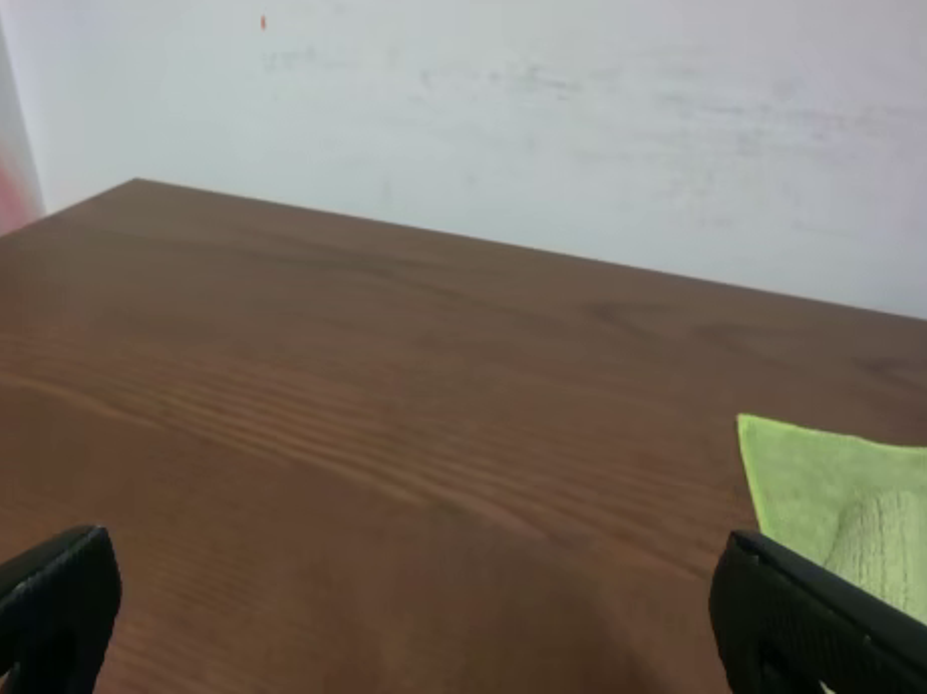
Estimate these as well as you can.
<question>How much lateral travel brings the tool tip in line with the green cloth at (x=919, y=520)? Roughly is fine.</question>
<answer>0.27 m right</answer>
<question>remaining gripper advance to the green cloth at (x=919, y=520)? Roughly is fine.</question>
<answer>0.19 m</answer>
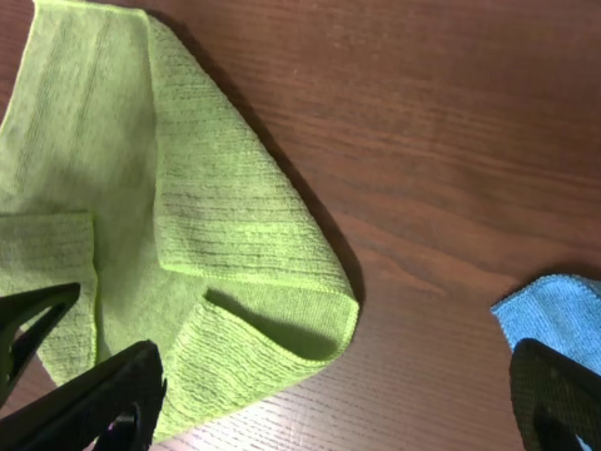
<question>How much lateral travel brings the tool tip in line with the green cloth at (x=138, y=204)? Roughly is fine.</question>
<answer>0.14 m left</answer>
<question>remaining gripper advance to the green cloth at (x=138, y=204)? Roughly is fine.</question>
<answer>0.19 m</answer>
